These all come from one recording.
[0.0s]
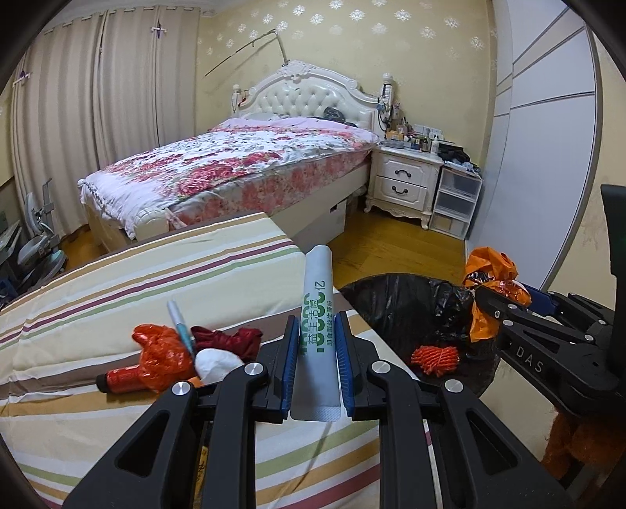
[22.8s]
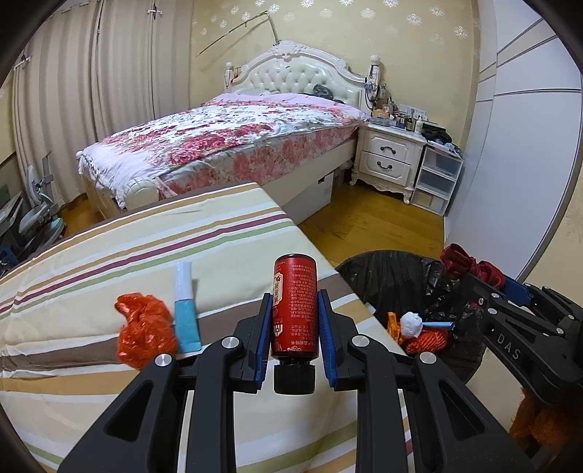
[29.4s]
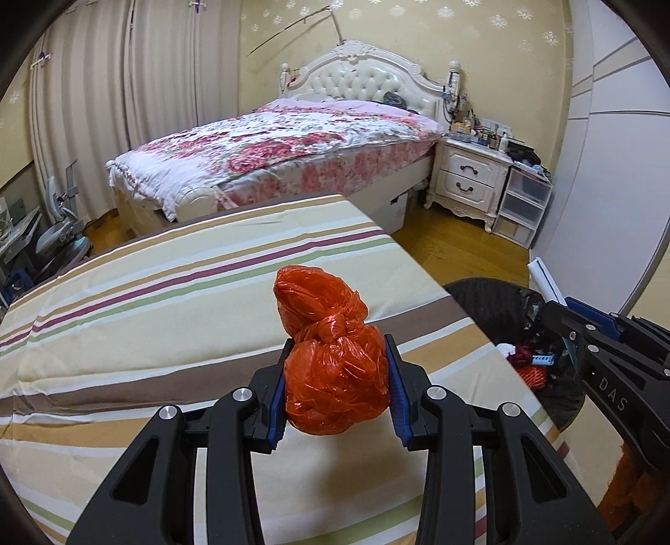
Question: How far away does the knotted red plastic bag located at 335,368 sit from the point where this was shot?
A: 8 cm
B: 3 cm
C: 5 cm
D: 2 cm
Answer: A

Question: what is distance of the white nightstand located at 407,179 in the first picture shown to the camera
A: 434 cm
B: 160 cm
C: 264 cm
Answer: B

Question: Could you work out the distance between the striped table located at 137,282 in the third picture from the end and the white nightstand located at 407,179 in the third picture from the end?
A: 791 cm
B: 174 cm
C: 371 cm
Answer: B

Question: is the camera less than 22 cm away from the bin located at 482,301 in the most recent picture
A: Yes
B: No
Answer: B

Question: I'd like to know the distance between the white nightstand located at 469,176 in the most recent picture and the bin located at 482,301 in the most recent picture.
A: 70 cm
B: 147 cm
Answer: B

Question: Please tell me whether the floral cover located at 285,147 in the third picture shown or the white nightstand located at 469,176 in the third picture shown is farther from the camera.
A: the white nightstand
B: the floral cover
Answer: A

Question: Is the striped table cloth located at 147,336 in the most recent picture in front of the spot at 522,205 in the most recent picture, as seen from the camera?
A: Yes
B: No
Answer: A

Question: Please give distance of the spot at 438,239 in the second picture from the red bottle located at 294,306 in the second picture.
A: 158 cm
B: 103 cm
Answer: A

